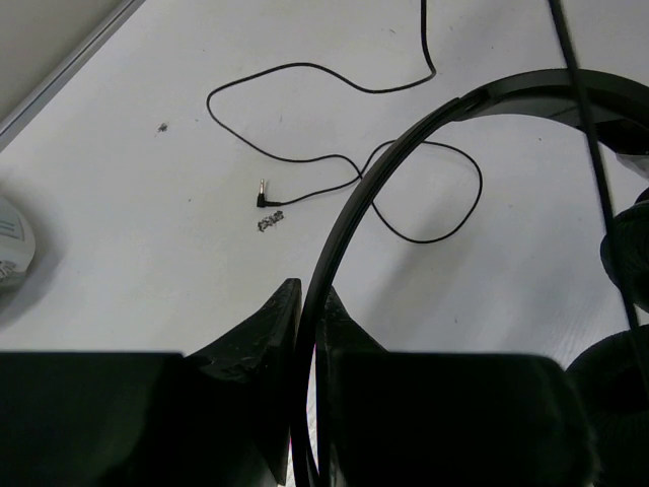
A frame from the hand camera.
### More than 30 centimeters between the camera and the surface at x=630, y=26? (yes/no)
yes

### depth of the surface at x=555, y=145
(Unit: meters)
0.392 meters

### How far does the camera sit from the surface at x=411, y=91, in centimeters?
42.3 centimeters

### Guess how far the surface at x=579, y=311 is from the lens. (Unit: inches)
13.5 inches

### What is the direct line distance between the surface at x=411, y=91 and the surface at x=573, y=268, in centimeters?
23.7 centimeters

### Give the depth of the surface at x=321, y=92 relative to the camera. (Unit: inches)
17.0 inches

